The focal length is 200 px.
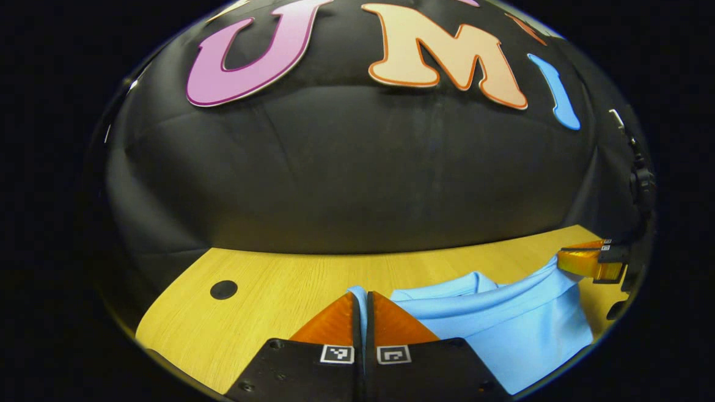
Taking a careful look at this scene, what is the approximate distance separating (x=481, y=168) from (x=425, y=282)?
0.231 meters

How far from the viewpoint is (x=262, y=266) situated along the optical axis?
296 millimetres

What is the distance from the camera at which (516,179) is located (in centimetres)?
28.5

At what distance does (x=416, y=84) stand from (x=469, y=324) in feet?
1.236

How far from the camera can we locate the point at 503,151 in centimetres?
26.9

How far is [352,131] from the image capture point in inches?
10.30

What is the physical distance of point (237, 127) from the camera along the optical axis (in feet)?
0.818

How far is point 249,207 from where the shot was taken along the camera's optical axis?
0.293 metres

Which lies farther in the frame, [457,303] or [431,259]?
[431,259]

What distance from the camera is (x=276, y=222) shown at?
0.304 m

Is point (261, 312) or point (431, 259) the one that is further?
point (431, 259)

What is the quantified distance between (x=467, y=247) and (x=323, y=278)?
0.277 metres

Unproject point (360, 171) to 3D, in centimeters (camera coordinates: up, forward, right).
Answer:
(4.8, 28.0, 0.5)

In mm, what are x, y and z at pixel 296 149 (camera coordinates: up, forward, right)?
(86, 267, -89)

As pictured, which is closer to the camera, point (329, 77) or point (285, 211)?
point (329, 77)

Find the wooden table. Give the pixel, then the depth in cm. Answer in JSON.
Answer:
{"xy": [269, 286], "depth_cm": 25.0}

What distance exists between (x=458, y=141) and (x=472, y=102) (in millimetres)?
90

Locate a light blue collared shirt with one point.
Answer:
[513,328]

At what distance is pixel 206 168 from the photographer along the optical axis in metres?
0.267
